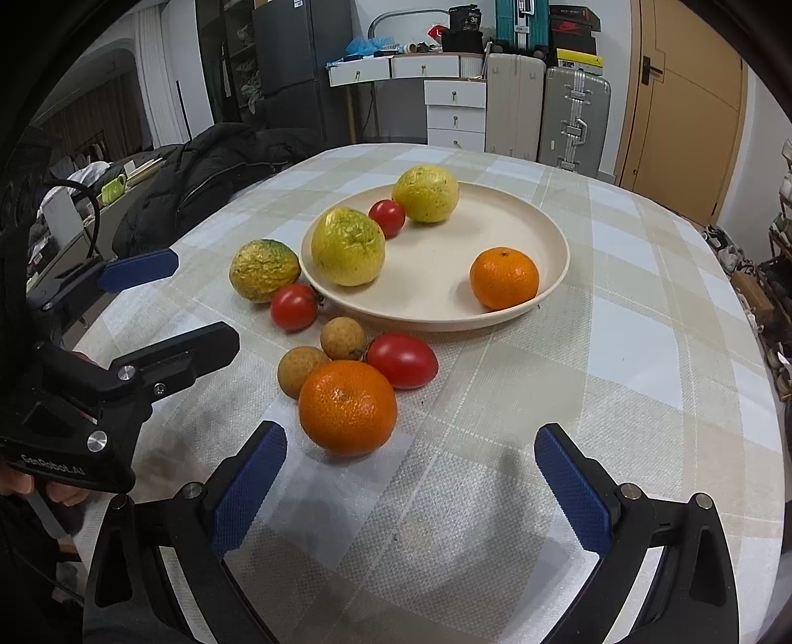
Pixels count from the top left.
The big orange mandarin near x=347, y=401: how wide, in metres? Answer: approx. 0.043 m
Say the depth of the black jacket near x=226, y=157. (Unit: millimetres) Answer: approx. 593 mm
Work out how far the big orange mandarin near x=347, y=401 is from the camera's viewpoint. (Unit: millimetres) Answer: approx. 121 mm
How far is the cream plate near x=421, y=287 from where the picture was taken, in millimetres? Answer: approx. 216 mm
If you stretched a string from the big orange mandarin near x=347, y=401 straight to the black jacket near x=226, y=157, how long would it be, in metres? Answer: approx. 0.845 m
